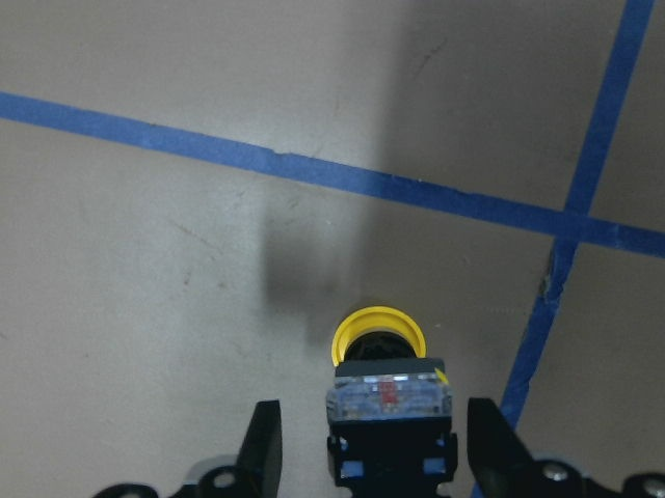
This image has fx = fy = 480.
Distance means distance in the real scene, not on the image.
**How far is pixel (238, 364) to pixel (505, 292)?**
4.6 inches

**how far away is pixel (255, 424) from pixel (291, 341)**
2.7 inches

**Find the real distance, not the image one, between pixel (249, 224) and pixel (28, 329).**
4.2 inches

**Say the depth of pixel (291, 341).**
8.0 inches

